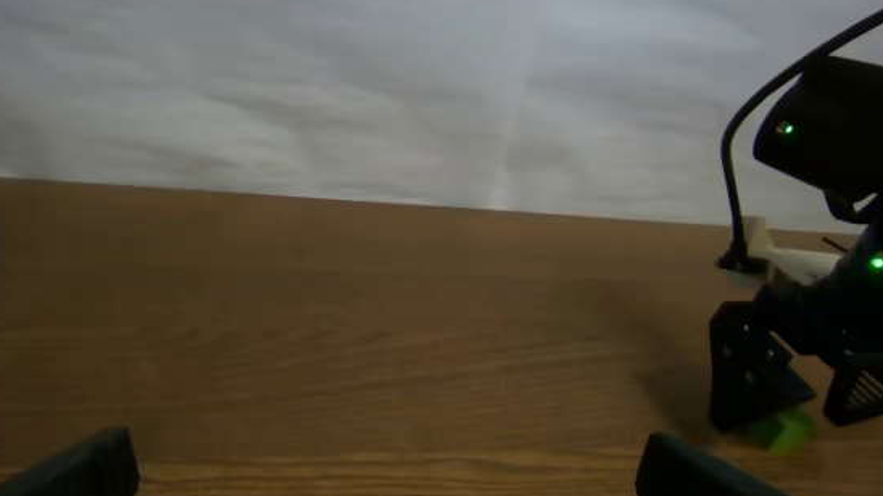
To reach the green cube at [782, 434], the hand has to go right.
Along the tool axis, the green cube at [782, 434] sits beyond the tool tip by 8.0 inches.
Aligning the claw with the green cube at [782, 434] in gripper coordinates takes 10.6 inches right and 7.2 inches down.
